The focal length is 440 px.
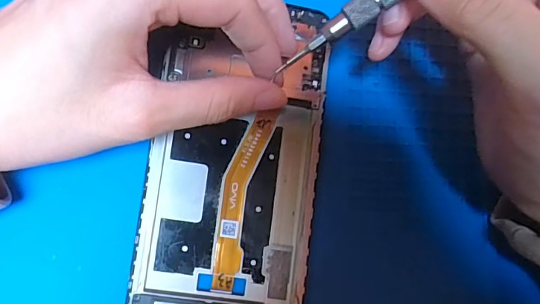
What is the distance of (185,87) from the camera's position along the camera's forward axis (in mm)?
152

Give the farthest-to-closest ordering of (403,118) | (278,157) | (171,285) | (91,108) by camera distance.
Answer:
(403,118), (278,157), (171,285), (91,108)

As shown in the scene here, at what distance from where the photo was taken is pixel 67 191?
168mm

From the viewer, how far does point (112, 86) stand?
0.135 metres

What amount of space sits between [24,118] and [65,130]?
1.3 cm

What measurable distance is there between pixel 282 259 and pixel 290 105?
0.066m

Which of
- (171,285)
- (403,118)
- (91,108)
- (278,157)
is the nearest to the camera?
(91,108)

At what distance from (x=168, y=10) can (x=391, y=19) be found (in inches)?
3.24

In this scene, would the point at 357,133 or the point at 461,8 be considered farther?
the point at 357,133

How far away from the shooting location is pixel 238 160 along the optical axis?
0.186 metres

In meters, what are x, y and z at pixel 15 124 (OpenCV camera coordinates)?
(-0.078, -0.009, 0.126)

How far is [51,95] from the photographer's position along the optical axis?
12.6 cm

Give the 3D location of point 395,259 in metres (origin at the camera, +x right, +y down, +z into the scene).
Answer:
(0.054, 0.048, 0.203)

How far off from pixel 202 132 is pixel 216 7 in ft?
0.189

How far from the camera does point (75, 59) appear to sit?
0.124m

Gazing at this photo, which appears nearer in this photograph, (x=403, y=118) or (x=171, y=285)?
(x=171, y=285)

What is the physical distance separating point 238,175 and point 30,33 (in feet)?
0.312

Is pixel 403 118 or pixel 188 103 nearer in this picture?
pixel 188 103

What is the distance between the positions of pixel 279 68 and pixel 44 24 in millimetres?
84

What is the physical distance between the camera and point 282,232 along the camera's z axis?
0.186 m

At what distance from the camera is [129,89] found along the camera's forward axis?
139mm

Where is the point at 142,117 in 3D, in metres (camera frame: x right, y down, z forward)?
(-0.043, -0.012, 0.143)

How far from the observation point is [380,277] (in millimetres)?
200
